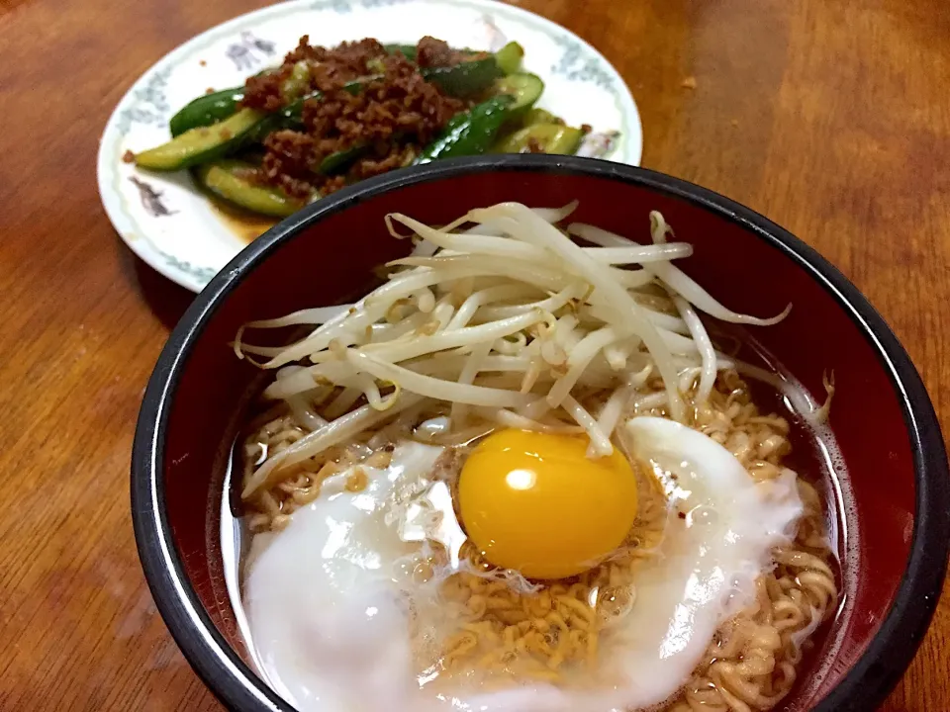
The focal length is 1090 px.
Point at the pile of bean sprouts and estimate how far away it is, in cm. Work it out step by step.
Pixel: (504, 333)
Opposite edges: (242, 357), (785, 310)
Apparent size = sqrt((785 - 242)^2 + (357 - 310)^2) = 545 px
Actual size: about 12.3 cm
Depth = focal length * actual size / apparent size = 1090 * 12.3 / 545 = 24.6 cm
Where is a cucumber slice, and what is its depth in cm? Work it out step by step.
Pixel: (202, 142)
Opposite edges: (138, 165), (266, 115)
Apparent size = sqrt((266 - 138)^2 + (165 - 115)^2) = 137 px
Actual size: about 4.4 cm
Depth = focal length * actual size / apparent size = 1090 * 4.4 / 137 = 35.0 cm
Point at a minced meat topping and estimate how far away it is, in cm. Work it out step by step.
Pixel: (351, 113)
Opposite edges: (264, 142), (470, 57)
Apparent size = sqrt((470 - 264)^2 + (142 - 57)^2) = 223 px
Actual size: about 7.3 cm
Depth = focal length * actual size / apparent size = 1090 * 7.3 / 223 = 35.7 cm
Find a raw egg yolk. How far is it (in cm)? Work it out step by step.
Pixel: (545, 503)
Opposite edges: (458, 489), (634, 515)
Apparent size = sqrt((634 - 458)^2 + (515 - 489)^2) = 178 px
Actual size: about 3.8 cm
Depth = focal length * actual size / apparent size = 1090 * 3.8 / 178 = 23.3 cm
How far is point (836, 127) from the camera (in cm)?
34.0
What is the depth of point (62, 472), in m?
0.263
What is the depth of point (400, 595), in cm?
23.3
